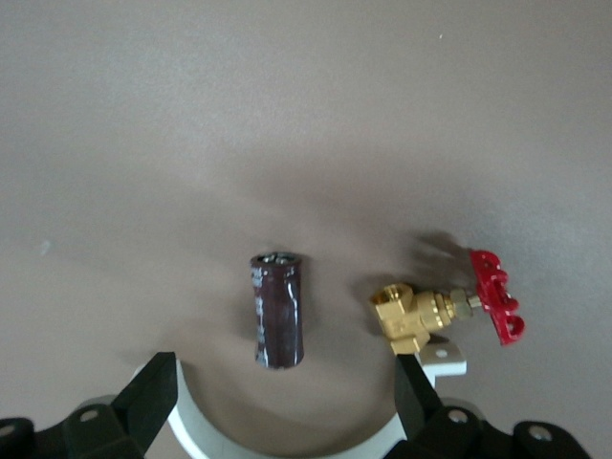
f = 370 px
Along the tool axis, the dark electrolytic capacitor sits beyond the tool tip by 0.040 m.
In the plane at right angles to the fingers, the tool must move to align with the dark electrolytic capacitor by 0.007 m to the left and 0.018 m up.
